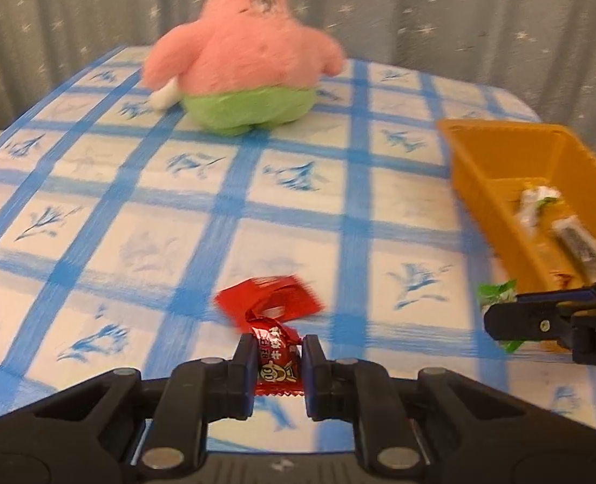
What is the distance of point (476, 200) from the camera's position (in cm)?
35.8

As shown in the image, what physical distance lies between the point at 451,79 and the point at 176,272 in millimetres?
683

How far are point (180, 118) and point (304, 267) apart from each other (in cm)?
27.5

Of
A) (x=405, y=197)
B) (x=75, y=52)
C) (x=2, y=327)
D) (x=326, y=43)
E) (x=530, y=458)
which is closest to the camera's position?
(x=530, y=458)

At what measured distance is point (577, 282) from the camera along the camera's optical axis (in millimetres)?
333

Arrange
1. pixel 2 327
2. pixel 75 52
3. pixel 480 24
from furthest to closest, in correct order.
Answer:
pixel 75 52, pixel 480 24, pixel 2 327

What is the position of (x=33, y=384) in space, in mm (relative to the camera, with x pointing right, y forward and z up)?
(-189, 231, -103)

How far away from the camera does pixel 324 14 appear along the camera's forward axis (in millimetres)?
634

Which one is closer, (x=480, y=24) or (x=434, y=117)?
(x=434, y=117)

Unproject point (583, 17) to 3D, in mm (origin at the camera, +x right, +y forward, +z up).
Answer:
(598, 579, 463)

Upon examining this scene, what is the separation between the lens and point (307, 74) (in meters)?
0.418

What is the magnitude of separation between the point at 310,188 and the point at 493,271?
0.195 m

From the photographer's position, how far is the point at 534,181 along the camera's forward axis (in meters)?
0.440

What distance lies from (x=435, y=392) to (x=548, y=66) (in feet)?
2.688

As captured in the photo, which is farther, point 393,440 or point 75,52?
point 75,52

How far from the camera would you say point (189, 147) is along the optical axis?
1.424 feet

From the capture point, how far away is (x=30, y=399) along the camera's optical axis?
22.2 centimetres

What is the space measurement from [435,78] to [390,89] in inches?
5.27

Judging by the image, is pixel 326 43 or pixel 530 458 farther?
pixel 326 43

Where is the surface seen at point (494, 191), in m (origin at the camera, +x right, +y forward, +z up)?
(0.169, 0.315, 0.043)

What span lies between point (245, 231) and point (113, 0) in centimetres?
65.4

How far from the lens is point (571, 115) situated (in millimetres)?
733

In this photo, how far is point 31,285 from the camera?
28.9 cm
